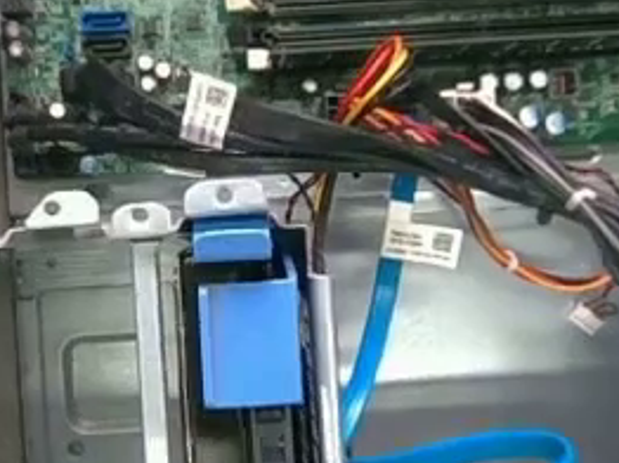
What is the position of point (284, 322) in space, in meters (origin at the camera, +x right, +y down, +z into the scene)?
(-0.005, 0.019, 0.198)

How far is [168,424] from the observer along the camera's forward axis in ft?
0.653

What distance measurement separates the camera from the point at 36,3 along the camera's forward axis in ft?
1.073

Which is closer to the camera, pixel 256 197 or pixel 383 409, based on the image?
pixel 256 197

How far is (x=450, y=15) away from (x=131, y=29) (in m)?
0.113

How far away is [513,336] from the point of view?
362 millimetres

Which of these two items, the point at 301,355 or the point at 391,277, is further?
the point at 391,277

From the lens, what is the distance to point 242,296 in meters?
0.197

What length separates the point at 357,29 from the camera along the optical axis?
33.1cm

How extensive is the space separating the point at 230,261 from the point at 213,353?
20 millimetres

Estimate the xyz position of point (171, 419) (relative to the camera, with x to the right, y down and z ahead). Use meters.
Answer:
(-0.030, 0.040, 0.199)

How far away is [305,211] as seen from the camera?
0.296 meters

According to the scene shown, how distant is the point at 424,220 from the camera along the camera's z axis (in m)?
0.314

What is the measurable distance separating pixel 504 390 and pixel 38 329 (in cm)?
17.7

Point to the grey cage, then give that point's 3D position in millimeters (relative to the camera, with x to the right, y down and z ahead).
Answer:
(76, 388), at (-87, 58, 345)

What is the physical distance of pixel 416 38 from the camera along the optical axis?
0.328m

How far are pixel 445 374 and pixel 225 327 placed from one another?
181 mm

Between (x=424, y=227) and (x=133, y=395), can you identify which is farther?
(x=133, y=395)
